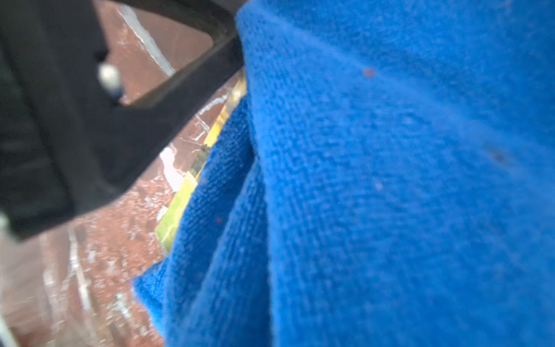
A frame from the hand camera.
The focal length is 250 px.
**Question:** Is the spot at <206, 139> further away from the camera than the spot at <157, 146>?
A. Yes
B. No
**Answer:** A

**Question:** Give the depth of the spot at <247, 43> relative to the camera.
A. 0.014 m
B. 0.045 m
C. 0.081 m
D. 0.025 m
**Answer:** C

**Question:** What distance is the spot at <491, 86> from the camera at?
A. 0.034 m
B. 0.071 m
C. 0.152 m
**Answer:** B

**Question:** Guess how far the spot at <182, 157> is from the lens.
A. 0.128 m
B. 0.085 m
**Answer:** A

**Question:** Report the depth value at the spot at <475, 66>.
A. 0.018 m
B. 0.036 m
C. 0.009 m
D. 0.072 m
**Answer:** D

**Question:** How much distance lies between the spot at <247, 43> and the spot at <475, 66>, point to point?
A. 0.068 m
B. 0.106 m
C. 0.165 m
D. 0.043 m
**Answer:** A

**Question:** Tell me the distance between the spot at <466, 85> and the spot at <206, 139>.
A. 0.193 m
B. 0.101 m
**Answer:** B

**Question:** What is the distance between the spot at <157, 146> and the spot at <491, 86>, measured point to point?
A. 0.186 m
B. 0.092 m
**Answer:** B

